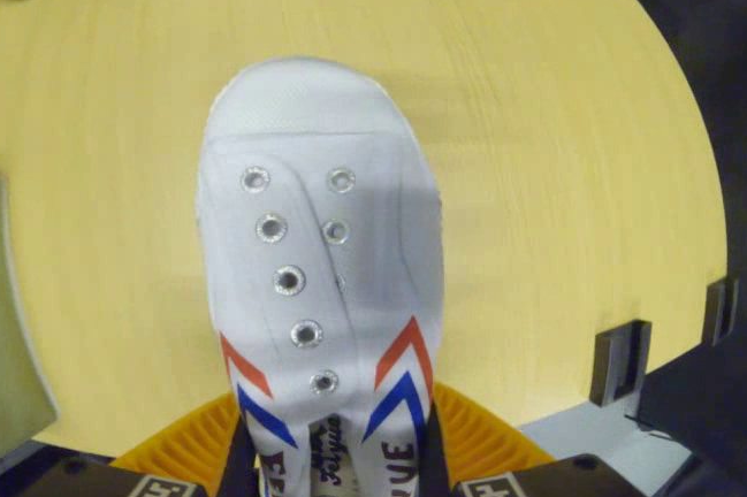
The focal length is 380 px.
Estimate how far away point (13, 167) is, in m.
0.24
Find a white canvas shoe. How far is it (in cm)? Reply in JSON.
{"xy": [315, 183], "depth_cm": 9.4}
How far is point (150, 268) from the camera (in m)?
0.24
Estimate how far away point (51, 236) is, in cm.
24.4
